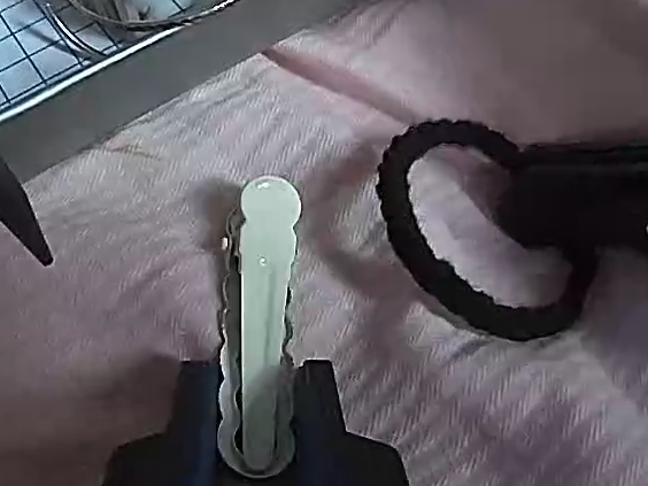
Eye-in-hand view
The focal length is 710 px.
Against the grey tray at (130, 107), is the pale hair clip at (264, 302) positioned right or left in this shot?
Right.
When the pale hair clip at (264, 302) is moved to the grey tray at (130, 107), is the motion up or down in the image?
Up.
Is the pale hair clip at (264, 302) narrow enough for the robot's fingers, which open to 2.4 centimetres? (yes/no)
Yes.
